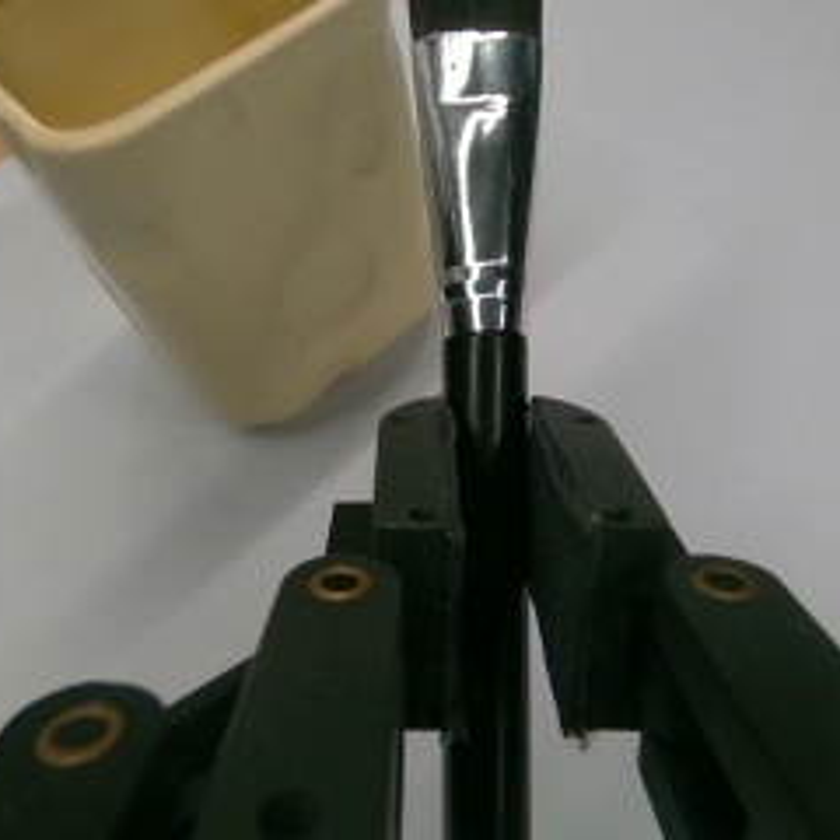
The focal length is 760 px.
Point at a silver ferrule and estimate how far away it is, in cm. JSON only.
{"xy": [474, 64], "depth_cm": 9.4}
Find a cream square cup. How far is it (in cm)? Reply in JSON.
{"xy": [201, 117], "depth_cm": 13.8}
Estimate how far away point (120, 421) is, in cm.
23.7
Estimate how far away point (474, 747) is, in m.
0.09
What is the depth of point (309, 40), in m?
0.14
